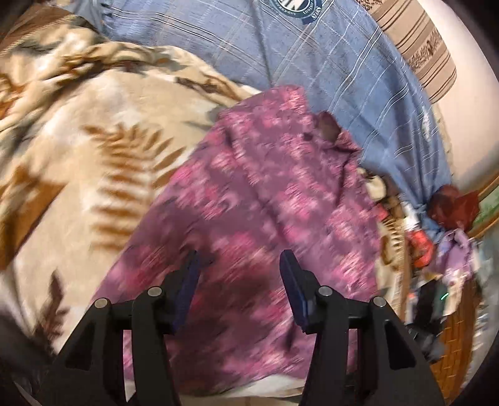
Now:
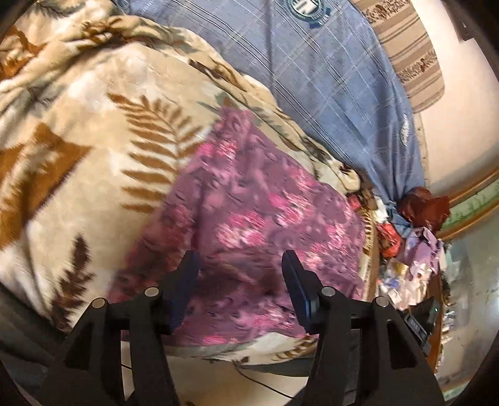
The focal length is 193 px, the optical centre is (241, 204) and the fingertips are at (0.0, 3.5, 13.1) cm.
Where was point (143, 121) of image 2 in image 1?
[117, 151]
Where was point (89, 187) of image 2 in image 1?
[62, 225]
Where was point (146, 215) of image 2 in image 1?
[114, 253]
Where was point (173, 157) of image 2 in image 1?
[146, 187]
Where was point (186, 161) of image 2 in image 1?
[160, 190]
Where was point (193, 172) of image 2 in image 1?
[167, 201]
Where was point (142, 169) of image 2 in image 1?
[111, 204]
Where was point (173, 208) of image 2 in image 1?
[142, 245]
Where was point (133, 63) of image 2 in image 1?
[105, 91]
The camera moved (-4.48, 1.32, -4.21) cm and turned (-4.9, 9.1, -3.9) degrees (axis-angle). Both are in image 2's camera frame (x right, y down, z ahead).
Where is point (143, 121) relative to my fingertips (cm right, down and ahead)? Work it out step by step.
Match in image 1: (117, 151)
Lens distortion: too large to triangulate
Depth: about 18.5 cm
Right of the camera: about -11.1 cm
Down from the camera: about -9.5 cm
From the fingertips = (right, down, depth) - fingertips = (-11.1, -9.5, 18.5) - (0.0, 3.5, 13.1) = (-11.1, -13.0, 5.4) cm
If I closed now, would that point be between the fingertips? no
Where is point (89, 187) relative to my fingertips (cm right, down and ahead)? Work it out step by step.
Match in image 1: (62, 225)
Lens distortion: too large to triangulate
Depth: about 13.4 cm
Right of the camera: about -13.7 cm
Down from the camera: about -1.6 cm
From the fingertips = (right, down, depth) - fingertips = (-13.7, -1.6, 13.4) - (0.0, 3.5, 13.1) = (-13.7, -5.1, 0.3) cm
If I closed now, would that point be between the fingertips? no
